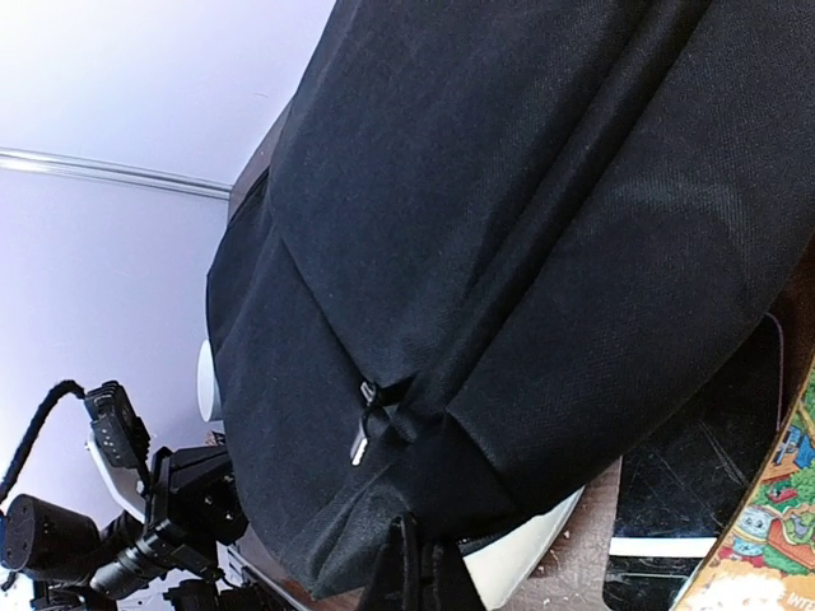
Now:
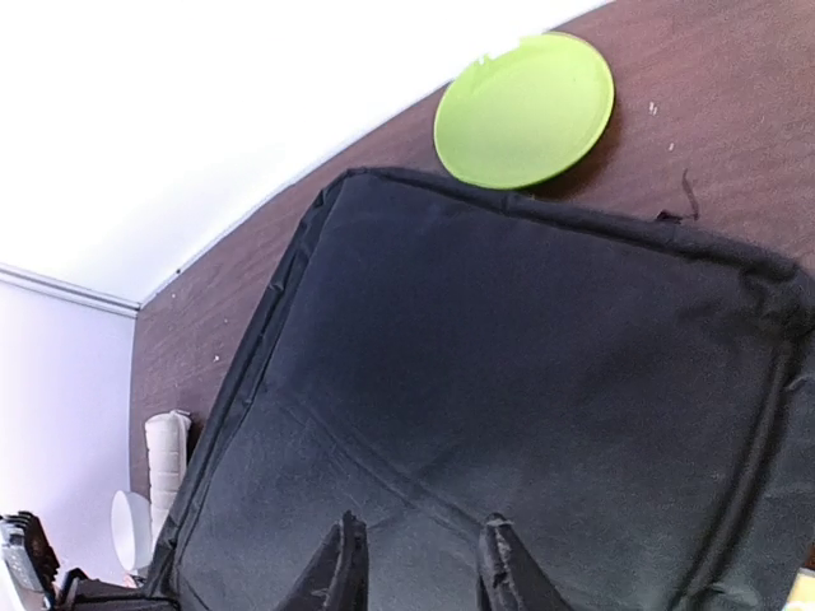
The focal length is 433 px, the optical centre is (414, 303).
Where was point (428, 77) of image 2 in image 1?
out of view
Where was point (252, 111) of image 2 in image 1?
out of view
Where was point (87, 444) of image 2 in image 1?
[179, 319]
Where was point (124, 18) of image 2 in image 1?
out of view
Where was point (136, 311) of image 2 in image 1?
[229, 192]
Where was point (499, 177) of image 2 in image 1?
out of view
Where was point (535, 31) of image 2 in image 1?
out of view
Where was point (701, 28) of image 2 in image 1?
out of view
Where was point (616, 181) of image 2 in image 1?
out of view
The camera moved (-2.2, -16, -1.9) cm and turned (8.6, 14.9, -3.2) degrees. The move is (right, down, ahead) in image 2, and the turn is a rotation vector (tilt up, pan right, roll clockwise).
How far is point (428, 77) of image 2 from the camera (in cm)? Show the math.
Match in image 1: out of view, so can't triangulate
Depth ≈ 39.4 cm
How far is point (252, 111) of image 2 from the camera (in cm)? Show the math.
Match in image 1: out of view, so can't triangulate
Depth ≈ 40.7 cm
